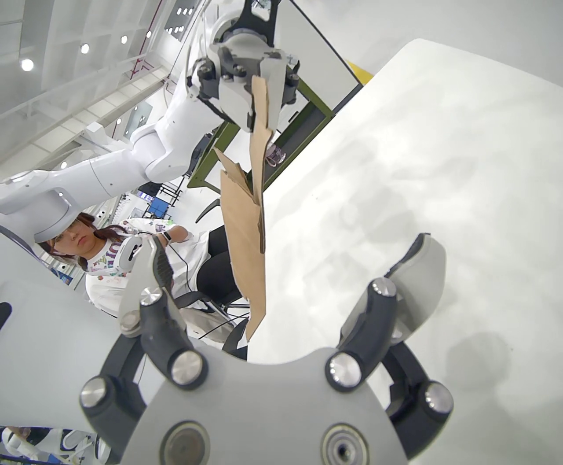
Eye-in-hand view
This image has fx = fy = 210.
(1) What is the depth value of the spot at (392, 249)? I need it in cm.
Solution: About 28.2 cm
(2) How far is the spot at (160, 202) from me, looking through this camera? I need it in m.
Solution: About 4.818 m
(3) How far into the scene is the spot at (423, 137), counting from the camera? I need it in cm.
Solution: About 31.2 cm
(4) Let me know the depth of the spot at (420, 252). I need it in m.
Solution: About 0.082 m
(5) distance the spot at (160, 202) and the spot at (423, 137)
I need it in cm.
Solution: About 538.9 cm
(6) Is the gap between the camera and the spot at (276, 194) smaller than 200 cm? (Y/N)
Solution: Y
